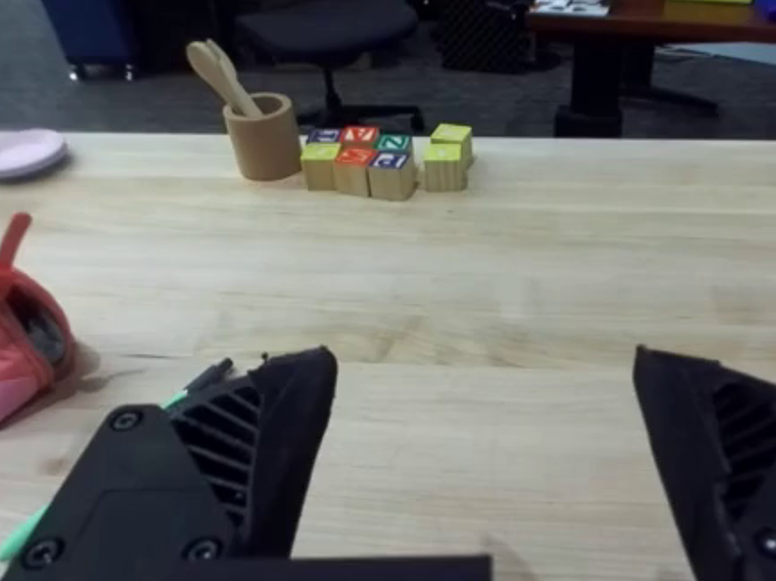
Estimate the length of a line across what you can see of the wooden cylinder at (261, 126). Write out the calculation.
True size ≈ 7.7 cm
Edges: (254, 94), (273, 178)
Apparent size = √((273 − 254)² + (178 − 94)²) = 86 px
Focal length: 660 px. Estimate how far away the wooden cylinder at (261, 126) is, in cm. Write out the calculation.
Depth = focal length × true size / apparent size = 660 × 7.7 / 86 = 59.1 cm
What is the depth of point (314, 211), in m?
0.542
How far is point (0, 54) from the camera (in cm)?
346.0
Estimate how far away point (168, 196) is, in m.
0.564
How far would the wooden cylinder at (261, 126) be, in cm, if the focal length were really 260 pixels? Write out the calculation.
Depth = focal length × true size / apparent size = 260 × 7.7 / 86 = 23.3 cm
